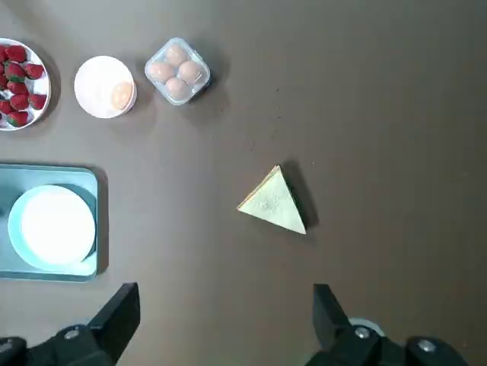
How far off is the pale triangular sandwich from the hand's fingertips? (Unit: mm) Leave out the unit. 427
